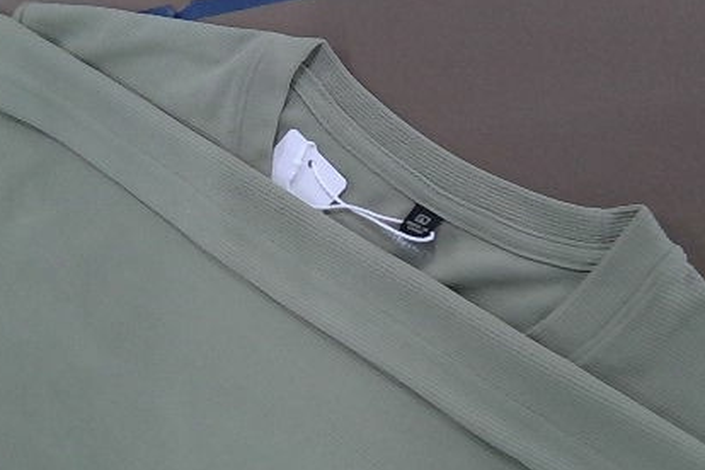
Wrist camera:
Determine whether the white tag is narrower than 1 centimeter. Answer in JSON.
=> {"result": false}
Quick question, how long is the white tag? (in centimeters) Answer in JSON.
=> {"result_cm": 3.8}
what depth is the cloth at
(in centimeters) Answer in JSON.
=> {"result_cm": 38.0}
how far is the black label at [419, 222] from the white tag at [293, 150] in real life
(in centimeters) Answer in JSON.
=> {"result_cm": 6.9}
